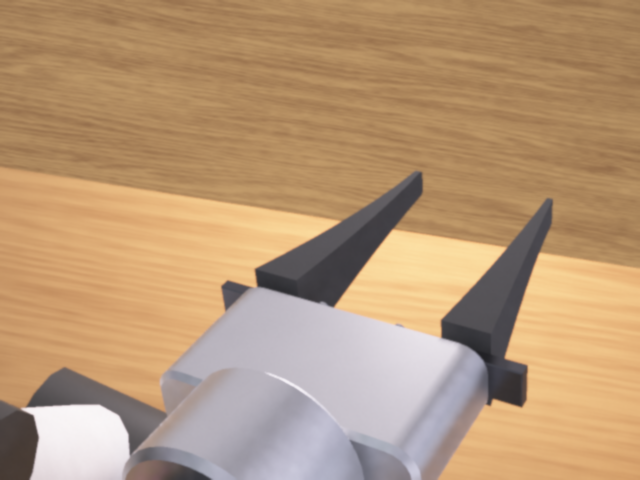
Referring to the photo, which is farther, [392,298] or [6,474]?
[392,298]

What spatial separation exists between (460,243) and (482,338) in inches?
17.43

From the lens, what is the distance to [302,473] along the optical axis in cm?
34.3

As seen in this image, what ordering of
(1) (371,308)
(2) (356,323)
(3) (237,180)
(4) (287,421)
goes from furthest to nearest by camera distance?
(3) (237,180)
(1) (371,308)
(2) (356,323)
(4) (287,421)

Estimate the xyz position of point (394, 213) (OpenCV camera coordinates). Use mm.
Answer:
(35, -13, 509)

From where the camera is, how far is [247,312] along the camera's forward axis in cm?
42.6

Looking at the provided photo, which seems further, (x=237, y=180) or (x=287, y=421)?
(x=237, y=180)

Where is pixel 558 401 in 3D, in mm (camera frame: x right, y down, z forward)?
(174, 118, 785)

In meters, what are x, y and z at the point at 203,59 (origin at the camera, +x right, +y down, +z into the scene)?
(-0.192, -0.297, 1.774)

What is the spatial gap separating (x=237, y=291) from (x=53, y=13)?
4.862 ft

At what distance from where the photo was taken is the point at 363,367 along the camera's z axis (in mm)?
392

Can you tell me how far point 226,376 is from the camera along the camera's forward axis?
1.208ft

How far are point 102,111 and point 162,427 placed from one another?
1.430 meters

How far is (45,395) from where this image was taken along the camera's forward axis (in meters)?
0.590

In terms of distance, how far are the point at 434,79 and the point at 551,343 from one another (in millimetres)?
1009

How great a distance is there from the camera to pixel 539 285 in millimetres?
826

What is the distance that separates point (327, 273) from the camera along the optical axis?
461mm

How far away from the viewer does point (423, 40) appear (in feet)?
5.869

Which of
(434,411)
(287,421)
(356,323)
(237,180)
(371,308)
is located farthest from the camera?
(237,180)

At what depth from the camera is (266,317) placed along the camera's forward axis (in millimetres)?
422

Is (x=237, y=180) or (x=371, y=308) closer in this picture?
(x=371, y=308)

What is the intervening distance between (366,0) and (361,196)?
1.238 ft

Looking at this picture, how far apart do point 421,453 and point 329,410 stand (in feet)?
0.117
